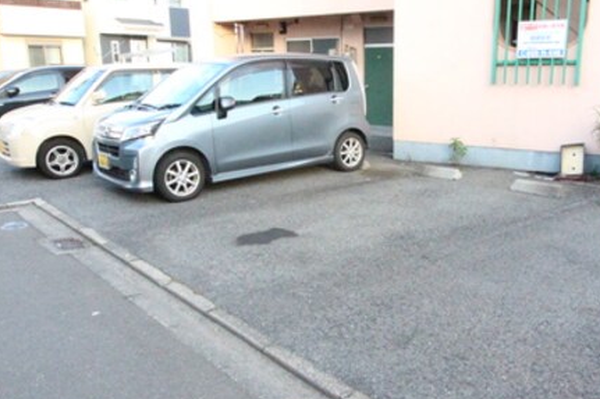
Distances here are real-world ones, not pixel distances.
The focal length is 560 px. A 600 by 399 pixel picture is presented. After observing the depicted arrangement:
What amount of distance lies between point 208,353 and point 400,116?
22.3 ft

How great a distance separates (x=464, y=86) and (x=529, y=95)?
1042mm

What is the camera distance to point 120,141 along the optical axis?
7325 millimetres

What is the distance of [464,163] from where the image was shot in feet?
29.6

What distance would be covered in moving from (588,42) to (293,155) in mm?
4476

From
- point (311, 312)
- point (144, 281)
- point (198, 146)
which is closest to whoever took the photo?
point (311, 312)

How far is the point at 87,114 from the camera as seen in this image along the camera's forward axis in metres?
9.20

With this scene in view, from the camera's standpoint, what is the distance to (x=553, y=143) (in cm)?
806

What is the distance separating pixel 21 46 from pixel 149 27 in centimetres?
715

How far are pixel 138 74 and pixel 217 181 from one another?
316 centimetres

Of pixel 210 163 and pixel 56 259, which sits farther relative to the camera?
pixel 210 163

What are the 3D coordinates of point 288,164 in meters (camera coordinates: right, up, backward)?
(-0.14, 0.51, -8.27)

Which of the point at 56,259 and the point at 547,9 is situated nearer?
the point at 56,259

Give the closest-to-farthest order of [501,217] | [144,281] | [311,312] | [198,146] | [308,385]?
[308,385], [311,312], [144,281], [501,217], [198,146]

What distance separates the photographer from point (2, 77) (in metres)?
14.2

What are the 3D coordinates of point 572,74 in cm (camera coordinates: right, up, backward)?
(393, 181, -777)

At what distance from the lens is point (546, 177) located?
317 inches

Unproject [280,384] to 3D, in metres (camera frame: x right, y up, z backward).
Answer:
(-0.10, -1.07, -3.26)

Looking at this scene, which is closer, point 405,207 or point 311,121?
point 405,207

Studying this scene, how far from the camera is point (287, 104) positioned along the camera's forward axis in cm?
809

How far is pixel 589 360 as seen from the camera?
126 inches

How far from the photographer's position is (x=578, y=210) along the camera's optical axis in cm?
639

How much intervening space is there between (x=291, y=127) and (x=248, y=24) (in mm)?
8036
